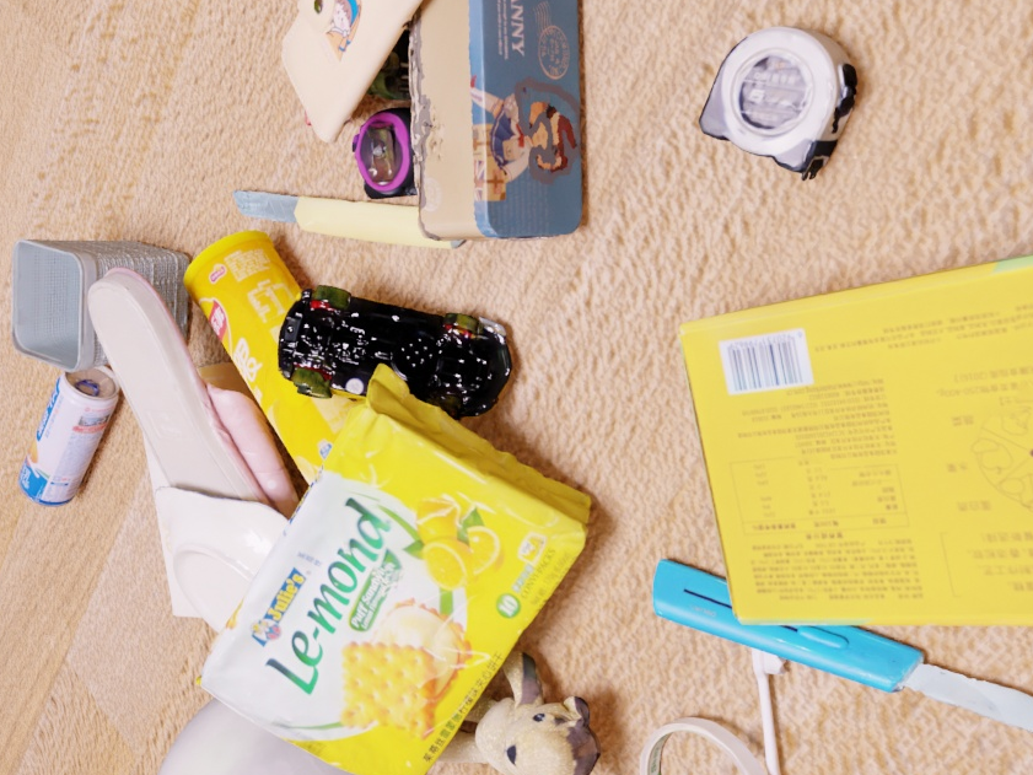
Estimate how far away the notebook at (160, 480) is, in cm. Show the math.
Opposite edges: (227, 363), (179, 617)
Actual span parallel to the image plane ≈ 20.7 cm
Apparent span = sqrt((227 - 179)^2 + (617 - 363)^2) = 258 px
Focal length ≈ 1130 px
Distance from the camera = focal length * actual span / apparent span = 1130 * 20.7 / 258 = 90.7 cm
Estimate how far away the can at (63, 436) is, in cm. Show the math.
Opposite edges: (98, 369), (39, 503)
Actual span parallel to the image plane ≈ 12.9 cm
Apparent span = sqrt((98 - 39)^2 + (503 - 369)^2) = 146 px
Distance from the camera = focal length * actual span / apparent span = 1130 * 12.9 / 146 = 99.8 cm
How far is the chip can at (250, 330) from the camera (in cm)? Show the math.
Opposite edges: (206, 248), (330, 451)
Actual span parallel to the image plane ≈ 16.5 cm
Apparent span = sqrt((330 - 206)^2 + (451 - 248)^2) = 238 px
Distance from the camera = focal length * actual span / apparent span = 1130 * 16.5 / 238 = 78.3 cm
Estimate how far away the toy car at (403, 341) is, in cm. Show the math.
Opposite edges: (279, 332), (508, 380)
Actual span parallel to the image plane ≈ 15.0 cm
Apparent span = sqrt((508 - 279)^2 + (380 - 332)^2) = 234 px
Distance from the camera = focal length * actual span / apparent span = 1130 * 15.0 / 234 = 72.4 cm
